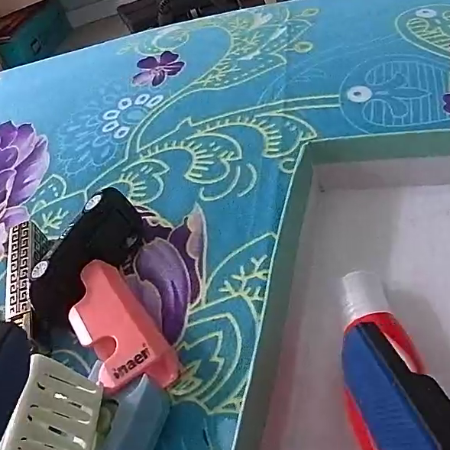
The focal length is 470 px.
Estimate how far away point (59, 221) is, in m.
0.277
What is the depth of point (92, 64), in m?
0.400
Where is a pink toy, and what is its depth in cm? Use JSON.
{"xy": [110, 320], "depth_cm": 19.1}
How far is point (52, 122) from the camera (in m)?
0.358
